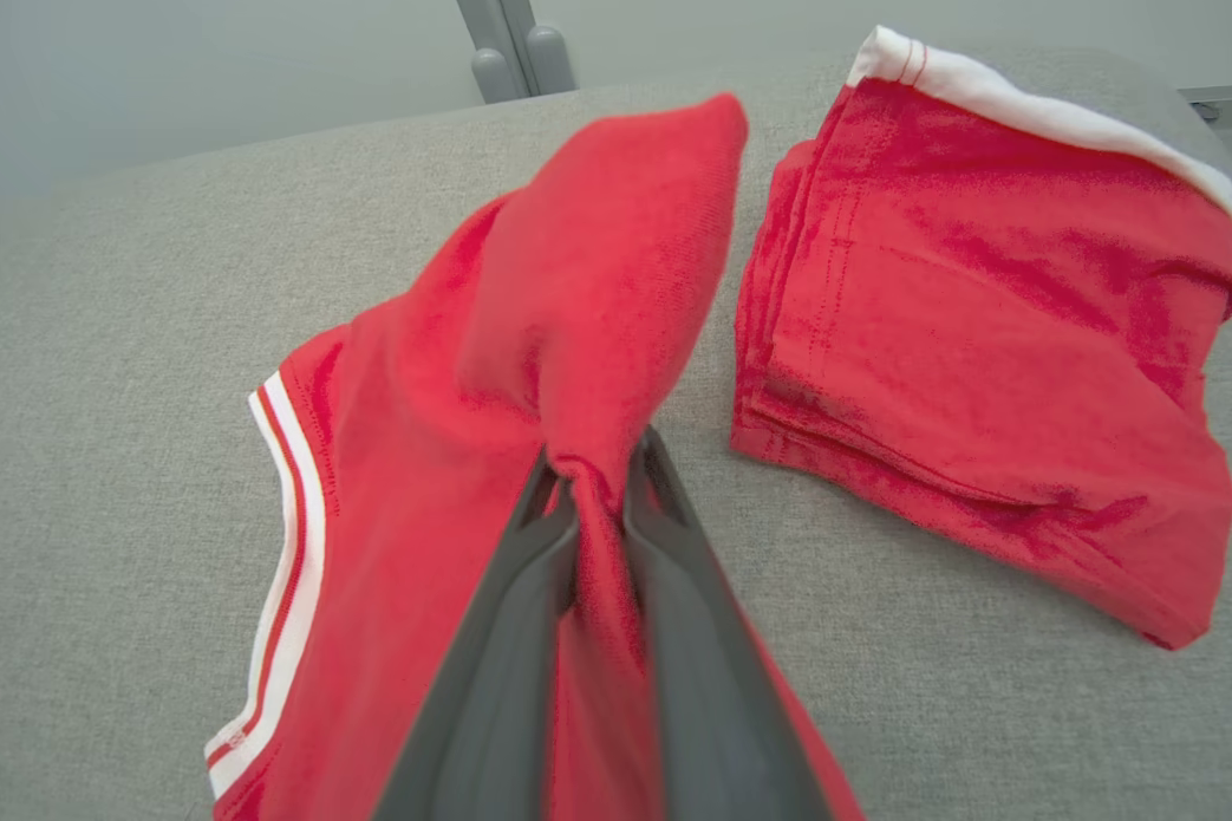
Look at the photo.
Q: How wide is the red cloth near (991, 281), so I know how far to open the claw? A rough figure will do. Tell me briefly.
A: roughly 0.15m
Q: If I'm looking through this camera, how far away is the red cloth near (991, 281)? A rough figure will do. Tell me briefly.
A: Approximately 0.19m.
